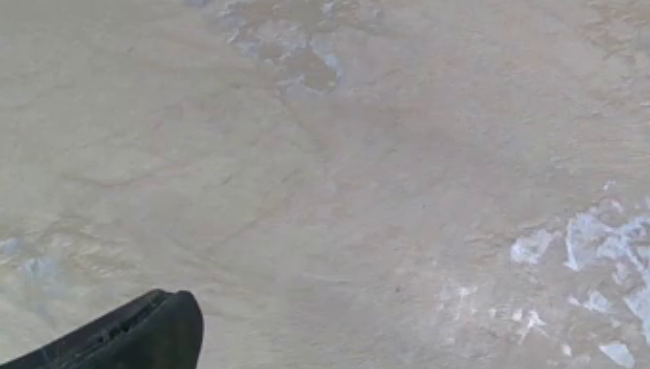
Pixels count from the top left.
Prompt: Of pixel (499, 360) and pixel (304, 174), is the latter farther from the camera?
Response: yes

Prompt: In this picture, how far from the camera is pixel (46, 96)? I need it in centimetres.
Response: 24.1 cm

Prompt: Where along the depth axis is pixel (396, 226), counting from the camera? I need it in centimetres.
Response: 20.5 cm

Prompt: Pixel (346, 102) is how far from the camera? I need it in centimetres.
Response: 22.5 cm

Prompt: Is pixel (123, 108) less than 18 cm out from the lens?
Response: no

